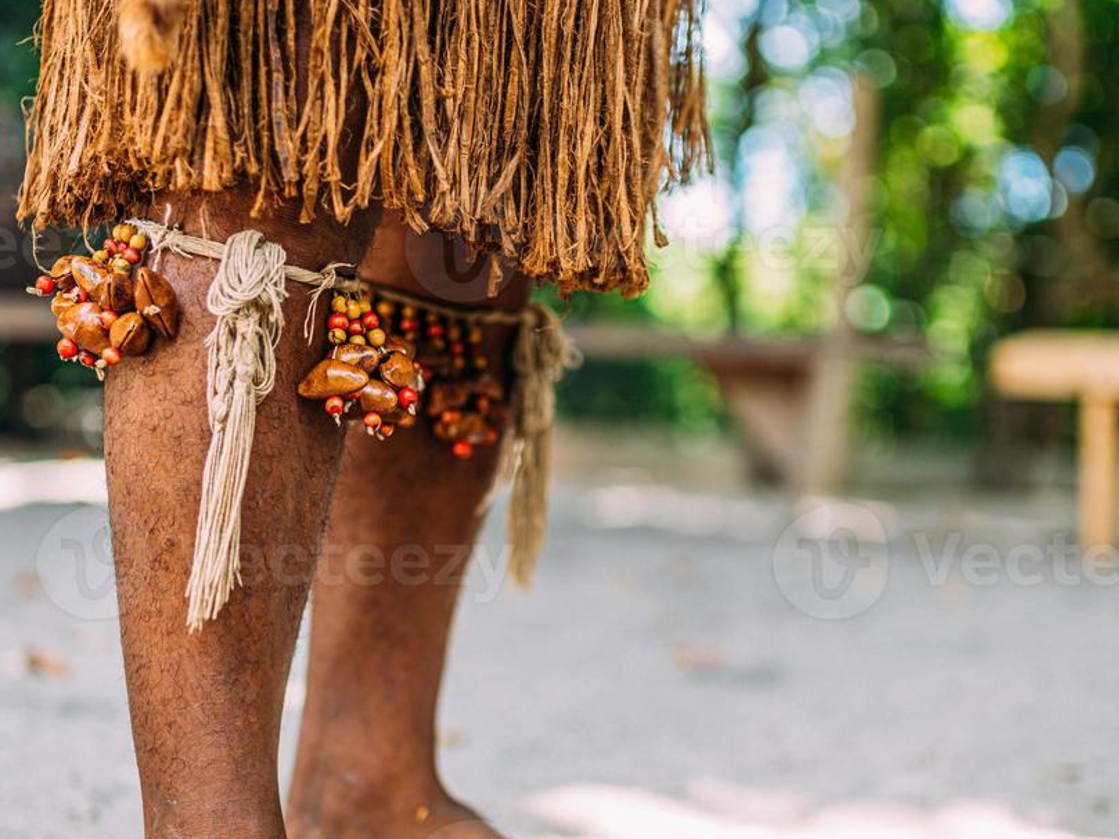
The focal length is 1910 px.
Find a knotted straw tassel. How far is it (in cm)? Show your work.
Position in the image: (233, 403)
Endpoints: (197, 632), (254, 233)
Size in the image = sqrt((254 - 197)^2 + (632 - 233)^2) = 403 px
Physical size: about 24.0 cm
Depth = focal length * physical size / size in the image = 1910 * 24.0 / 403 = 113.7 cm
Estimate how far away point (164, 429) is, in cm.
115.1
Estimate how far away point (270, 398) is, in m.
1.166
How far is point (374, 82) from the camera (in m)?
1.163
